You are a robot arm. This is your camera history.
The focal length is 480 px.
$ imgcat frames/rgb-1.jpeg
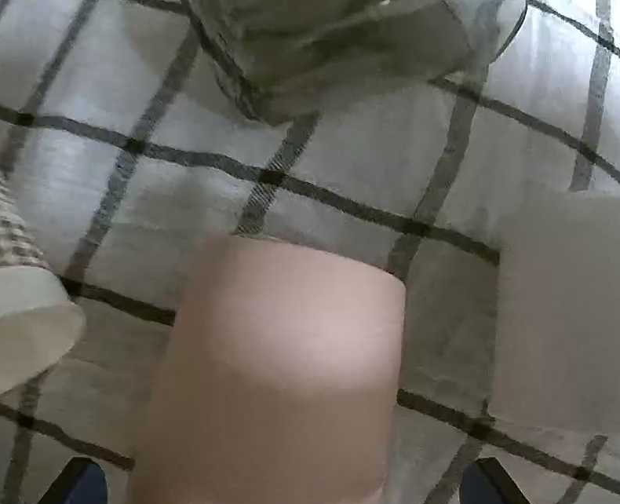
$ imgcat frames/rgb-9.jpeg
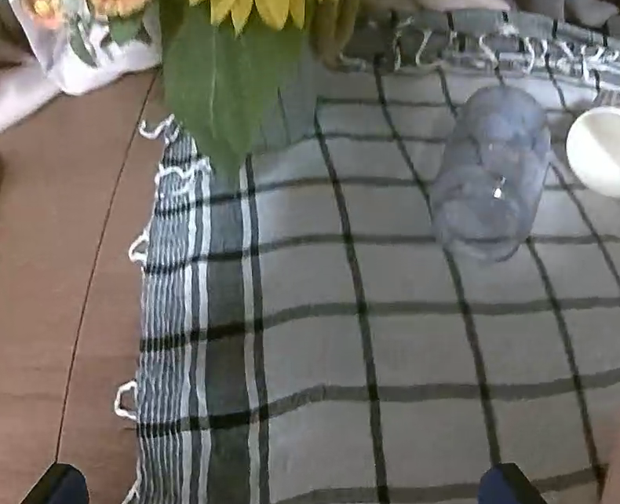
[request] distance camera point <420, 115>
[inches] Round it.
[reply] about 15 inches
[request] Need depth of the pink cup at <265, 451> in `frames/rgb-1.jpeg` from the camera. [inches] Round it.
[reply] about 4 inches
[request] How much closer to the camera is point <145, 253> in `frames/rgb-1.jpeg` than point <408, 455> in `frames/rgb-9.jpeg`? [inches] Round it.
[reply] 2 inches
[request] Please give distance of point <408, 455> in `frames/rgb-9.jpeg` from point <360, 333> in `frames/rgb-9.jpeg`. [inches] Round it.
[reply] about 3 inches
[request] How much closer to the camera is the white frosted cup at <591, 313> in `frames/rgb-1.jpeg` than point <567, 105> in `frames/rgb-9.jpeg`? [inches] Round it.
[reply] 12 inches
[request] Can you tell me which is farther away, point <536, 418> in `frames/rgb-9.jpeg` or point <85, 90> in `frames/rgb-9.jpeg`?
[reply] point <85, 90> in `frames/rgb-9.jpeg`
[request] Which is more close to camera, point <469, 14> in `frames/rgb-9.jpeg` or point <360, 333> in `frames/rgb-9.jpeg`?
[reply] point <360, 333> in `frames/rgb-9.jpeg`
